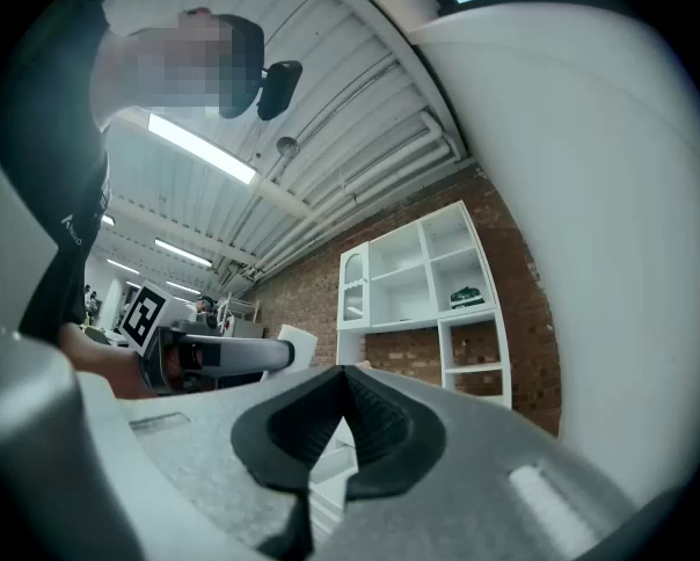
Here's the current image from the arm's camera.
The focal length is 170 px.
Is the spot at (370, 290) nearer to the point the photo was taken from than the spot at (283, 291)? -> Yes.
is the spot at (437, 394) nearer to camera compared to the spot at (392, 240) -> Yes.
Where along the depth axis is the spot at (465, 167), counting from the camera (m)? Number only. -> 1.31
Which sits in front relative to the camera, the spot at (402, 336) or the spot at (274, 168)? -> spot at (402, 336)
